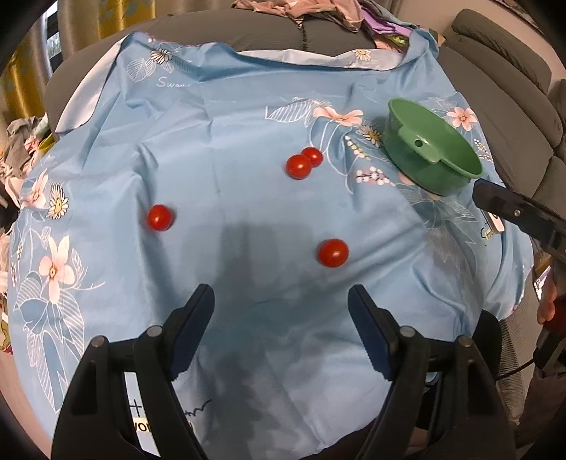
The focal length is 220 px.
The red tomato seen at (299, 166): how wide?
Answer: 1.2 inches
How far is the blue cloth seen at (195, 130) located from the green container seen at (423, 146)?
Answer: 12.1 inches
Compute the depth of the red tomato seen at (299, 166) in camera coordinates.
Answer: 9.7 inches
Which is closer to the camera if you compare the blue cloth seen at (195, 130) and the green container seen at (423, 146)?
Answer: the green container
